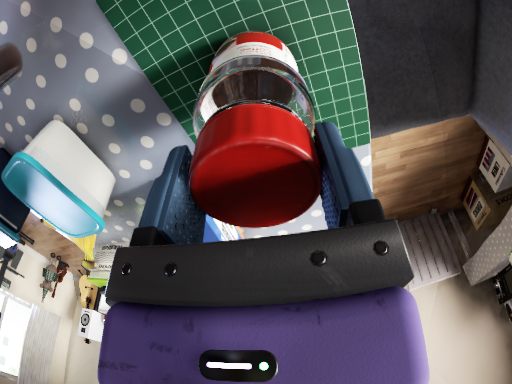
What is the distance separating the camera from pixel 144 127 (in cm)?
27.9

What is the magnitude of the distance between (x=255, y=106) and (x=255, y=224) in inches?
2.52

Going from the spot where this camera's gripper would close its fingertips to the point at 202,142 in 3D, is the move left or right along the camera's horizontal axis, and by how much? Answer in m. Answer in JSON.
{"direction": "left", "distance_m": 0.023}

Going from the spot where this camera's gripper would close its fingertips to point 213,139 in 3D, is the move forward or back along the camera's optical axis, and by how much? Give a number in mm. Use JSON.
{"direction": "back", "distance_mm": 35}

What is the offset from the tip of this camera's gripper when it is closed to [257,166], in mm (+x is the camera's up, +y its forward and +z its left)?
(-7, -30, -1)

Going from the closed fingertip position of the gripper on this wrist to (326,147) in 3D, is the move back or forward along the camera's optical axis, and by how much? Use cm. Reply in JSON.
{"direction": "back", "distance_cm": 3.2}

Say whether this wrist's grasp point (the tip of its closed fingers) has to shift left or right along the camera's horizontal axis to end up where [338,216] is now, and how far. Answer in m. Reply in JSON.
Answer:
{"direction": "right", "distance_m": 0.030}

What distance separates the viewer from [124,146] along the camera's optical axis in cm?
30.0

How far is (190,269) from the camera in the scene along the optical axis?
2.61 inches

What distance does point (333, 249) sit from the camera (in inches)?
2.44

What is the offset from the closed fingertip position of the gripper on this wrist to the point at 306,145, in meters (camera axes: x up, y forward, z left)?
(0.002, -0.031, -0.021)

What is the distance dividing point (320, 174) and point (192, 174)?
56mm

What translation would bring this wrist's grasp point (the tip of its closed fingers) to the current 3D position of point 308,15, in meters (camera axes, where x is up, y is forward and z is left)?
(0.147, 0.050, -0.049)

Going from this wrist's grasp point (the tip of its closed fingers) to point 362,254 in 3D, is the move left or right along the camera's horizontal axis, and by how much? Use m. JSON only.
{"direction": "right", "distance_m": 0.029}

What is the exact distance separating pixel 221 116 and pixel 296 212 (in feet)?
0.203

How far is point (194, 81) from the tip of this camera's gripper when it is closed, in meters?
0.159

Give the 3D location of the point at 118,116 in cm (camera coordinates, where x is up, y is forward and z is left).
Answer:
(9.6, 26.2, 17.4)

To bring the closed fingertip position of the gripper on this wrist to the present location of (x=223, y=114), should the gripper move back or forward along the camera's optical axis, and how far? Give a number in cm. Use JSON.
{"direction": "back", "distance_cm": 2.4}

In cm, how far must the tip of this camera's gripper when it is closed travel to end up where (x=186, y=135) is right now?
19.2

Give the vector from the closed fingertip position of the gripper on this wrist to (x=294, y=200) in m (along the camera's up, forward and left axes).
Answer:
(-0.022, -0.012, -0.019)
